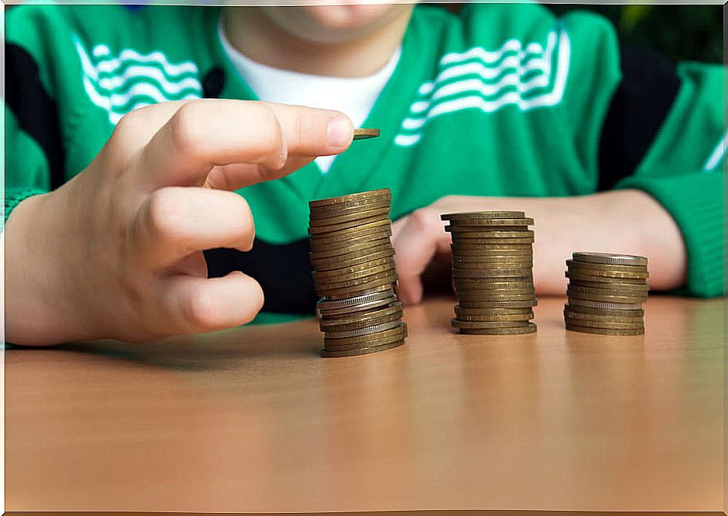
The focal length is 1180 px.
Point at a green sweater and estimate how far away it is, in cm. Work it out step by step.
Pixel: (425, 119)
Edge pixels: (10, 98), (720, 140)
Apparent span = sqrt((720 - 10)**2 + (140 - 98)**2) = 711 px
Real span ~ 30.7 cm
Depth = focal length * real span / apparent span = 1180 * 30.7 / 711 = 51.0 cm
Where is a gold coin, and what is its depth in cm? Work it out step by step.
Pixel: (491, 222)
Edge pixels: (446, 226), (533, 222)
Apparent span = sqrt((533 - 446)**2 + (226 - 222)**2) = 87 px
Real span ~ 2.5 cm
Depth = focal length * real span / apparent span = 1180 * 2.5 / 87 = 33.9 cm
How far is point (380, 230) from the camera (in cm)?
32.9
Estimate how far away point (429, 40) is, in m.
0.539
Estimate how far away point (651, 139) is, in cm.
51.7
